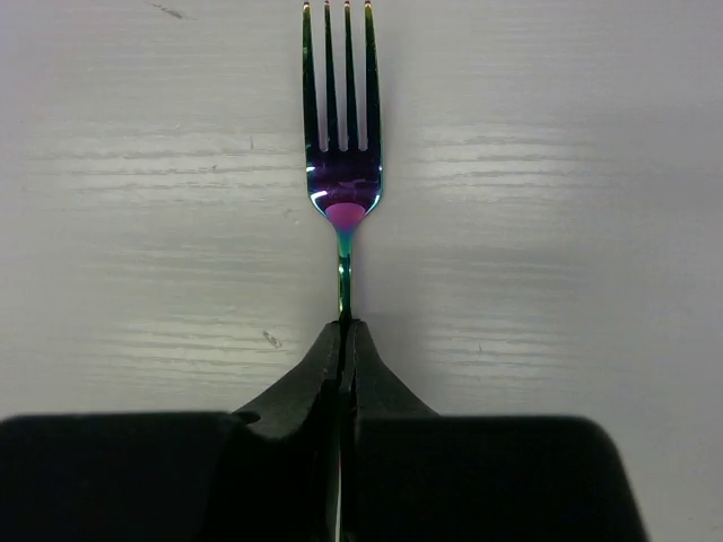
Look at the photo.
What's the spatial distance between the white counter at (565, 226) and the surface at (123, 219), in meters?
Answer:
They're about 0.146 m apart.
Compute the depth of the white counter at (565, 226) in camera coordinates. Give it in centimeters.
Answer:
Its depth is about 14.7 cm.
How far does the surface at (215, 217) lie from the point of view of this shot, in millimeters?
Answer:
147 mm from the camera.
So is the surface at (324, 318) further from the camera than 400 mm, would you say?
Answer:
No.
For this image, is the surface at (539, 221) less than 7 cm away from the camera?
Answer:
No.
